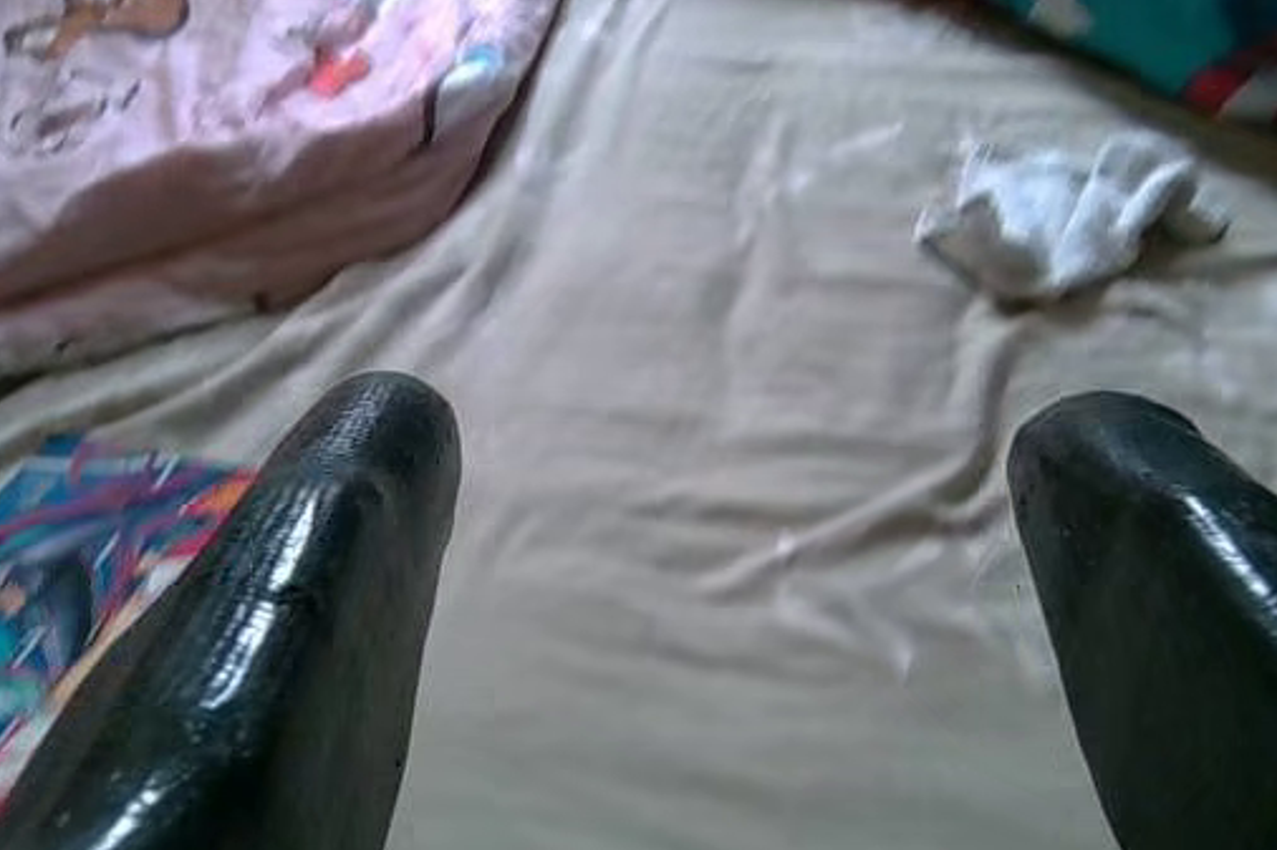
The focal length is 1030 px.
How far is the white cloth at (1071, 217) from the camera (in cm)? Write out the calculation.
Physical span ~ 20.2 cm
Edges: (916, 231), (1220, 205)
Span in pixels = sqrt((1220 - 916)**2 + (231 - 205)**2) = 305 px
Distance = focal length * physical span / span in pixels = 1030 * 20.2 / 305 = 68.2 cm
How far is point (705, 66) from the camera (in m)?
0.861
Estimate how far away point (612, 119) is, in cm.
81.1
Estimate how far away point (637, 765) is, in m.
0.420
